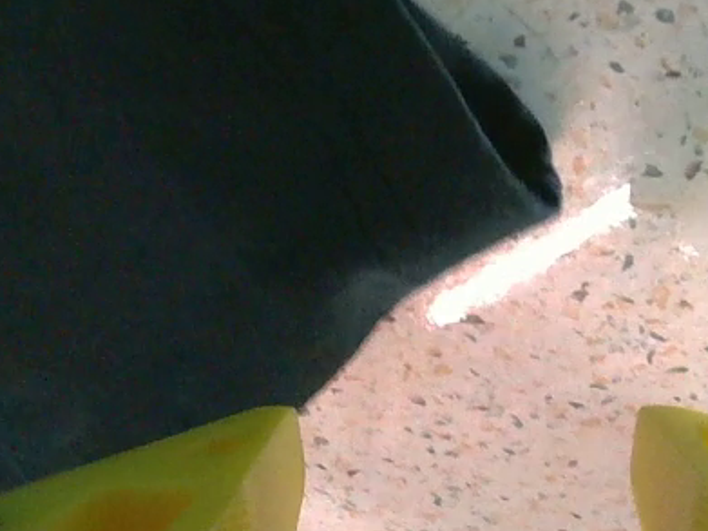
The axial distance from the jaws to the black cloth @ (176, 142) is 4.0 cm.
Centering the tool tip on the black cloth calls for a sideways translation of 4.8 cm left.
